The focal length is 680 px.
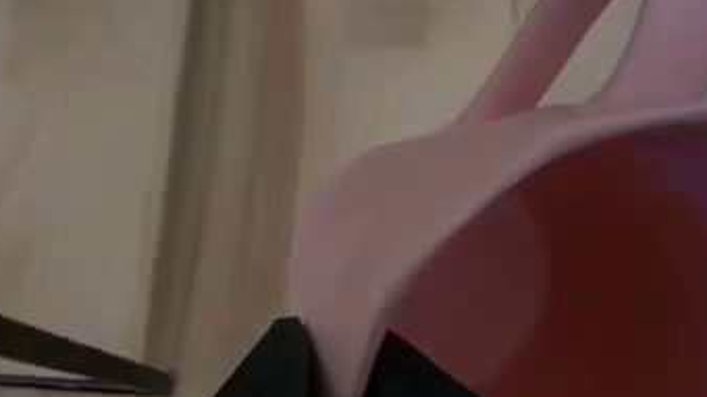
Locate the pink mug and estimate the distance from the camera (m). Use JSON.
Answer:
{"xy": [601, 254], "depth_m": 0.151}

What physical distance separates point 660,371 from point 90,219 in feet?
0.81

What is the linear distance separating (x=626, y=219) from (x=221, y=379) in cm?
23.2

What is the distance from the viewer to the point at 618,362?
0.15m

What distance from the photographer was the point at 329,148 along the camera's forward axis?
1.206 ft

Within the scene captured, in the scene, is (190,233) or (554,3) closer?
(554,3)

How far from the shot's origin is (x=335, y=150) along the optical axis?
1.206ft

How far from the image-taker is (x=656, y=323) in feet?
0.47

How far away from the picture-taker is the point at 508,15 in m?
0.40

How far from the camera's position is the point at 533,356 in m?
0.16

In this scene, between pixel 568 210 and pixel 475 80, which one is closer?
pixel 568 210

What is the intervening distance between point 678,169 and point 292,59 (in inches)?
11.56

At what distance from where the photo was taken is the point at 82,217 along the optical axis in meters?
0.31

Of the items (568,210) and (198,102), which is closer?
(568,210)

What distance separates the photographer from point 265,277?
0.34 meters

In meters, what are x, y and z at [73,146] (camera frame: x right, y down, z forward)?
(-0.138, -0.026, 0.321)

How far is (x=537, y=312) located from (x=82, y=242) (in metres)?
0.22

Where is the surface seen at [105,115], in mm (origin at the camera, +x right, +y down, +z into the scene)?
(-124, -42, 327)
